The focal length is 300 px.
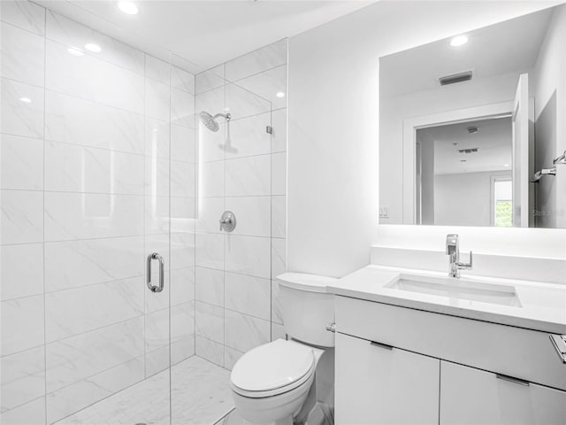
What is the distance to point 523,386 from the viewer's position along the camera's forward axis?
90 cm

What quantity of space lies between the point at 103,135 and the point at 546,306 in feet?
7.62

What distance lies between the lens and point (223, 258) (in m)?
1.80

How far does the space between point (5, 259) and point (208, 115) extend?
4.19 ft

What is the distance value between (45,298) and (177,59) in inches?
69.8

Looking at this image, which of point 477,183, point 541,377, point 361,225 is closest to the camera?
point 541,377

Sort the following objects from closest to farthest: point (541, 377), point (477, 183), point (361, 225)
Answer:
1. point (541, 377)
2. point (477, 183)
3. point (361, 225)

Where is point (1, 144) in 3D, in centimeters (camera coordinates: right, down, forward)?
(-142, -34, 151)

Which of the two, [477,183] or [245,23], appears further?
[245,23]

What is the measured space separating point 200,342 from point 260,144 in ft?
4.29

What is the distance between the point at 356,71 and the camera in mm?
1744

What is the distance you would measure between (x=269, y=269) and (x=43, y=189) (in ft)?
4.55

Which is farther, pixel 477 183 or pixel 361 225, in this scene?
pixel 361 225

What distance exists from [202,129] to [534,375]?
5.51 ft

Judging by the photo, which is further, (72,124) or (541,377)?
(72,124)

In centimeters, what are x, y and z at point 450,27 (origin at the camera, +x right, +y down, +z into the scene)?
(83, -92, 148)

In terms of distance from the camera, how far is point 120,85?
1.97 m

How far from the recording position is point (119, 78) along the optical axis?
197 centimetres

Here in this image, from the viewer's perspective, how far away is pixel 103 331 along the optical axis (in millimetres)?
1870

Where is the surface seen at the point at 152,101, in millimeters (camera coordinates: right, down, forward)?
(-880, -749, 2014)

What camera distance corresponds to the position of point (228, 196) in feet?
5.74

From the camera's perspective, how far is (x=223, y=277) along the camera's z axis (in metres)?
1.84

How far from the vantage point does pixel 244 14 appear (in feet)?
5.82
